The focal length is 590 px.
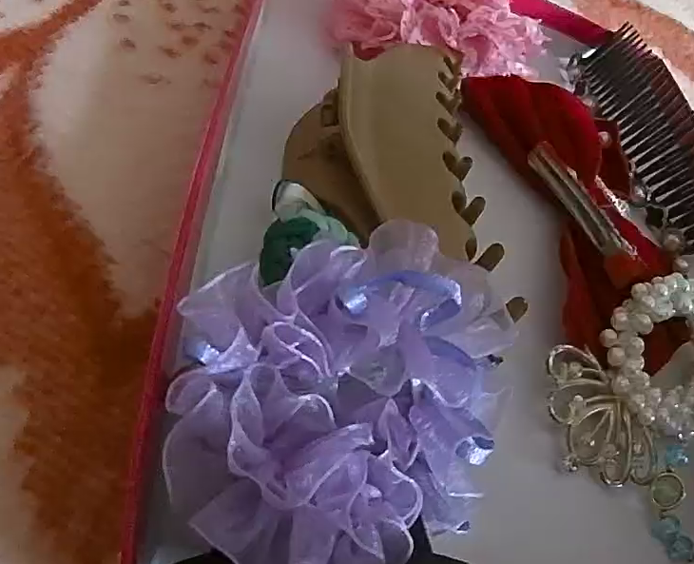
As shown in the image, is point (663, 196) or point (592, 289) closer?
point (592, 289)

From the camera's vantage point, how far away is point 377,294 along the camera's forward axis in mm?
110

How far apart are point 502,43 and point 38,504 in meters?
0.218

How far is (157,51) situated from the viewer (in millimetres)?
202

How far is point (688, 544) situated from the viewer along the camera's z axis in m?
0.149

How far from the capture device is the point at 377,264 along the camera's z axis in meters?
0.114

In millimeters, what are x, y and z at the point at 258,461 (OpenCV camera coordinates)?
(-14, 28, 87)

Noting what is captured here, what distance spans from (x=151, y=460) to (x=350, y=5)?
0.603 ft

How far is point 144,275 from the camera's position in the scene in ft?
0.485

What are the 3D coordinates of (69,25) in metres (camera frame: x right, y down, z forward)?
(-0.107, -0.106, 0.200)

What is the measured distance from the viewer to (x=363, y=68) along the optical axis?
176mm

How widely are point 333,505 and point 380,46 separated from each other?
0.565ft

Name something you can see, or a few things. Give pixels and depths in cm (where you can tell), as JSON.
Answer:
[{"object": "green braided hair tie", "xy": [296, 238]}, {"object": "silver butterfly brooch", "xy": [609, 418], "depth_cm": 15.9}, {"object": "red-rimmed tray", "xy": [196, 195], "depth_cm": 13.8}, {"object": "purple organza scrunchie", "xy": [338, 423], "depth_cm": 9.5}]

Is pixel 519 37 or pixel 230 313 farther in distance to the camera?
pixel 519 37

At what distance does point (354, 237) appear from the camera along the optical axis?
0.151m

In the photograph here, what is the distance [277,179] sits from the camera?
175 millimetres

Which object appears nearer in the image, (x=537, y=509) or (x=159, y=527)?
(x=159, y=527)
